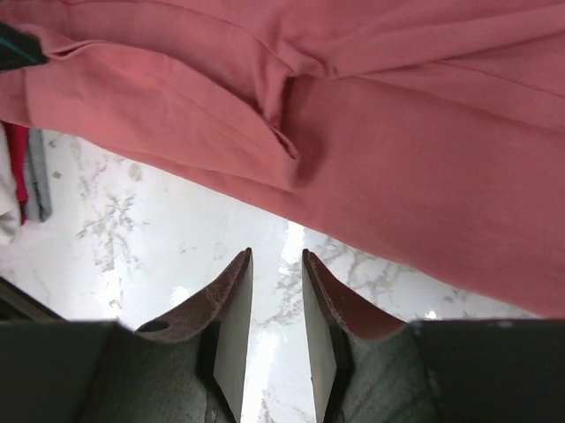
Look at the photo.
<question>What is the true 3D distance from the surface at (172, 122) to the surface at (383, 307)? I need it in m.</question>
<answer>roughly 0.158 m</answer>
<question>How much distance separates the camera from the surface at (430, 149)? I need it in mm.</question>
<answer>Depth: 163 mm.</answer>
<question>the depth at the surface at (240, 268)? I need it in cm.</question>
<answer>Looks like 12.1 cm.</answer>
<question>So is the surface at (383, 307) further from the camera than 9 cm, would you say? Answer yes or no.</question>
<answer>yes</answer>
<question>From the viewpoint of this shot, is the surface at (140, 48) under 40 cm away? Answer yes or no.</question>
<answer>yes</answer>
